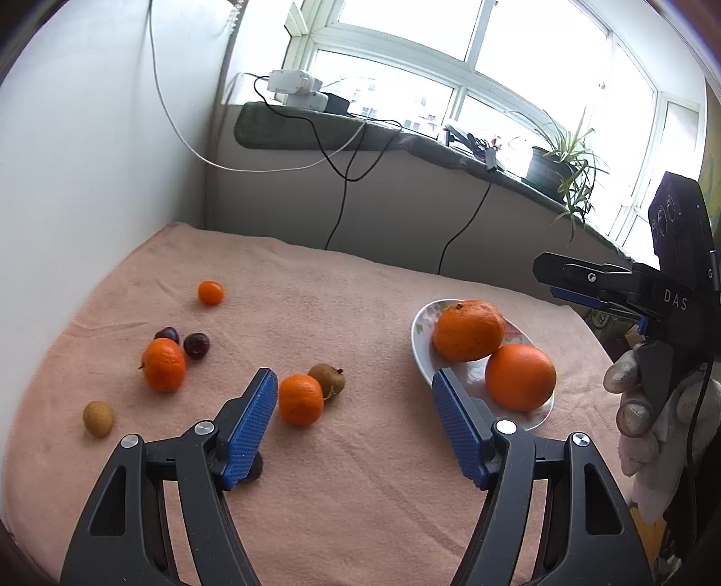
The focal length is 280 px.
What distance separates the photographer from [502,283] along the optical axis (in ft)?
2.009

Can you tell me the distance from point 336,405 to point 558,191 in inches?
24.67

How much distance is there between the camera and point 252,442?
79mm

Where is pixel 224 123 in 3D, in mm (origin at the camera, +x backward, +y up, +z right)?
(-391, 322, -239)

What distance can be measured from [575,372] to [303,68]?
132.8 cm

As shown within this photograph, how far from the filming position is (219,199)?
476 millimetres

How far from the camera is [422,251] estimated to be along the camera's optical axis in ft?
1.803

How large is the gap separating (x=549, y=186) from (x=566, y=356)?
0.431 meters

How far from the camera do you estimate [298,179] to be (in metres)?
0.460

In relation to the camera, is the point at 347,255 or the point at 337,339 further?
the point at 347,255

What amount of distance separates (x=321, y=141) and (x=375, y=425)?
439mm

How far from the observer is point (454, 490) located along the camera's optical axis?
0.540 feet

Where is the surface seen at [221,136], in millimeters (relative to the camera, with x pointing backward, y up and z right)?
(-404, 302, -246)

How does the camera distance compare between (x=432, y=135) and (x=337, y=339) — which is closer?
(x=337, y=339)

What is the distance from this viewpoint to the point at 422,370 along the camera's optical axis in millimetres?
221

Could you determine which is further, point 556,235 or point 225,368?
point 556,235

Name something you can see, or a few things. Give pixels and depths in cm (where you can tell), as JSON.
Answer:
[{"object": "tiny smooth kumquat", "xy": [211, 292], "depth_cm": 25.3}, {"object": "dull tan oval fruit", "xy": [98, 418]}, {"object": "small mandarin", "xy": [300, 399], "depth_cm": 17.3}, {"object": "salmon-coloured towel", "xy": [360, 496], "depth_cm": 15.3}]

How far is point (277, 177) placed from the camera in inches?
17.98
